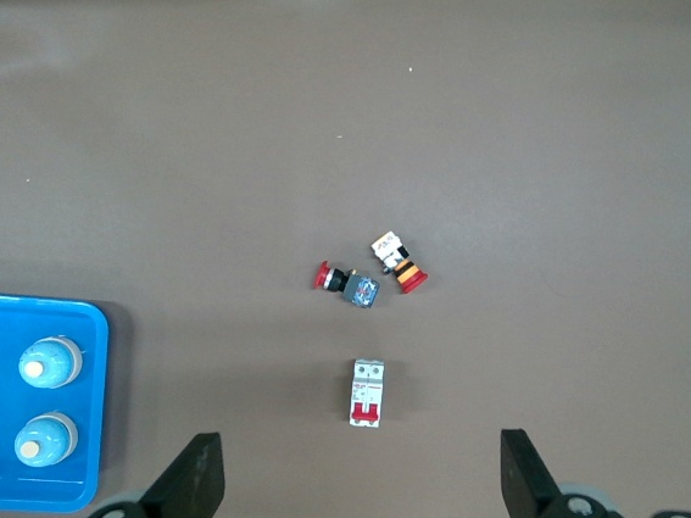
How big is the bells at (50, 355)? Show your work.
True size ≈ 6.3 cm
Edge pixels: (50, 337), (50, 388)
Size in the image = 388 - 337 = 51 px
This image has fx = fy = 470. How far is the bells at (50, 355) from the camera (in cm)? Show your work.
Distance = focal length * true size / size in the image = 470 * 6.3 / 51 = 58.1 cm
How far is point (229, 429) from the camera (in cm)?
61.5
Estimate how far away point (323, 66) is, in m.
0.613
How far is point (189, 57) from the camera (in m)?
0.608
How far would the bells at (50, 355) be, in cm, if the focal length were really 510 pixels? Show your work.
Distance = focal length * true size / size in the image = 510 * 6.3 / 51 = 63.0 cm
